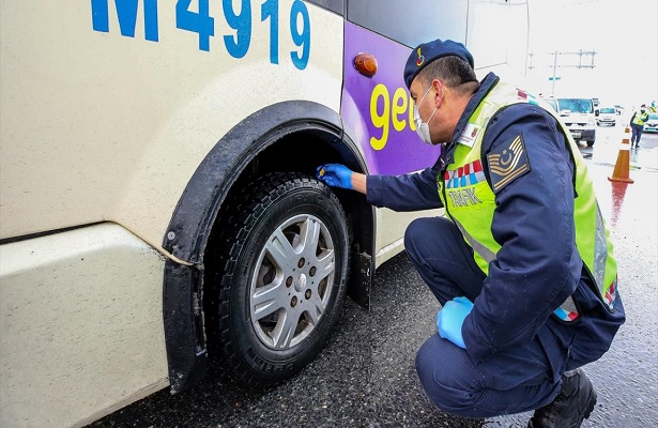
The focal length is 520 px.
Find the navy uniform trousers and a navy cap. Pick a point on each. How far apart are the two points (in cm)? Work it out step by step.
Navy uniform trousers: at (452, 361), depth ~ 138.9 cm
Navy cap: at (433, 55), depth ~ 147.4 cm
Offset across the image ~ 85.2 cm
Depth offset = 147.4 - 138.9 = 8.5 cm
Total distance = sqrt(offset across the image**2 + depth offset**2) = sqrt(85.2**2 + 8.5**2) = 85.6 cm
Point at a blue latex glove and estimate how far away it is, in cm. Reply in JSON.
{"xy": [454, 320], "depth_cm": 146.6}
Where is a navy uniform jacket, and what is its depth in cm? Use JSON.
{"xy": [521, 243], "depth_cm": 118.9}
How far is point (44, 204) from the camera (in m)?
1.045
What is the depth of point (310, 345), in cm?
170.0
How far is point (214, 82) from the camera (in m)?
1.264
